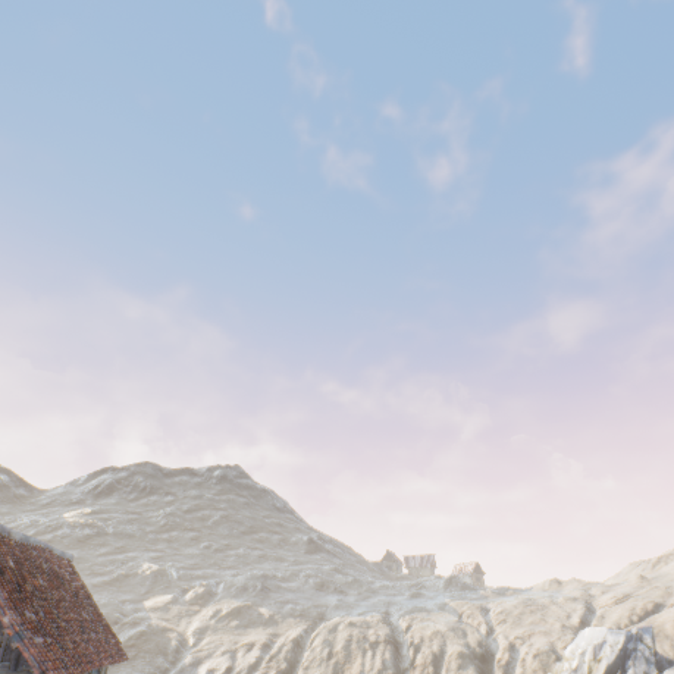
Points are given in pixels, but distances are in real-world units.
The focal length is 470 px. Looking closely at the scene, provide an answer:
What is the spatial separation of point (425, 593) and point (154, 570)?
38497mm

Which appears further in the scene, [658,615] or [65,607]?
[658,615]

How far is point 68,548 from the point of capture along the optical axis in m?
69.5

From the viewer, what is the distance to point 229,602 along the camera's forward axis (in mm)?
54401

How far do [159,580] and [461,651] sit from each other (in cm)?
4158

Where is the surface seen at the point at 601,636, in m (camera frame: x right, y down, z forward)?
(15.92, 18.19, 26.26)

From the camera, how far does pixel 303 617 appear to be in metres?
50.8

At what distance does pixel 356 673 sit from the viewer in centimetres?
3677

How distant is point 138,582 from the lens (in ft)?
196

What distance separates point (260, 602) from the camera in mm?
55043

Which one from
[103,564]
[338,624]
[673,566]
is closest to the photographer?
[338,624]

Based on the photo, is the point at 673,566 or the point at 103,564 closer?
the point at 673,566

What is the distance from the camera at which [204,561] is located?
73.2 m

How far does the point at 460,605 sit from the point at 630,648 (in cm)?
3267

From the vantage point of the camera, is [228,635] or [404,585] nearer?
[228,635]

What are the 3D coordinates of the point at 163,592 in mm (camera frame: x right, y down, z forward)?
(-21836, 32766, 57271)

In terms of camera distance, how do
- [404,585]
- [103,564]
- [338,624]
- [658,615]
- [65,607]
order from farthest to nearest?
[404,585]
[103,564]
[338,624]
[658,615]
[65,607]

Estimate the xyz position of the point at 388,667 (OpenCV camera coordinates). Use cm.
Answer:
(438, 2823, 3723)

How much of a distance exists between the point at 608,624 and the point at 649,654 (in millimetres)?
19538

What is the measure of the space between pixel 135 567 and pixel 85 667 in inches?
2497

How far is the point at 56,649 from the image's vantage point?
30.7 feet

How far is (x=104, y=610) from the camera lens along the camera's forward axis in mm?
48839

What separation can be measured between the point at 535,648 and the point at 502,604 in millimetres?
14780
